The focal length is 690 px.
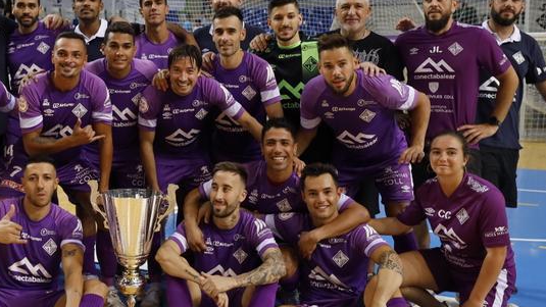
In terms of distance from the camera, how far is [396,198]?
15.1 feet

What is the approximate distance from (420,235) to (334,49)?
1807 mm

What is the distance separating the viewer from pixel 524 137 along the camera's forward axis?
648 inches

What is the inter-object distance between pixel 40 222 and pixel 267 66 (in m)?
1.78

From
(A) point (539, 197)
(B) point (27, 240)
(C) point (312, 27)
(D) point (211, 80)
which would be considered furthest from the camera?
(C) point (312, 27)

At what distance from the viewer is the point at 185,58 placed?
4.11m

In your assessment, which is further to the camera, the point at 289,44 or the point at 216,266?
the point at 289,44

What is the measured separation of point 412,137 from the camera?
14.7 feet

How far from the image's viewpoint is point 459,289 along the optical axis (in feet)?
13.5

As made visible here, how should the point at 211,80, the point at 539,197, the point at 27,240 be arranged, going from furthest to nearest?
the point at 539,197
the point at 211,80
the point at 27,240

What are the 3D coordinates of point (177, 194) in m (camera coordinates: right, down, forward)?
(-0.71, 0.30, 4.99)

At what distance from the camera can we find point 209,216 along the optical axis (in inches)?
156

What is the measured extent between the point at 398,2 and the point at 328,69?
12970 millimetres

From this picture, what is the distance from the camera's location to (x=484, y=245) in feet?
12.6

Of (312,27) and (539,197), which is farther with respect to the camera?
(312,27)

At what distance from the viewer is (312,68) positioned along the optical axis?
4834 millimetres

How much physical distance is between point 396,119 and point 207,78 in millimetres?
1249

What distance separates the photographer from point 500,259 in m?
3.75

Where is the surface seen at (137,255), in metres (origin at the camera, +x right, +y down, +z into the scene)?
(-0.74, 0.55, 3.67)

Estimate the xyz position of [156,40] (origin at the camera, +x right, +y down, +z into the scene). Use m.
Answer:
(-0.85, -0.83, 4.94)

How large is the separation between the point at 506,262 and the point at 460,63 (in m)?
1.35

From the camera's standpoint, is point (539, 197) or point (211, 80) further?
point (539, 197)

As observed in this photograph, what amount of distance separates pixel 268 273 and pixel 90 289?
3.17 feet
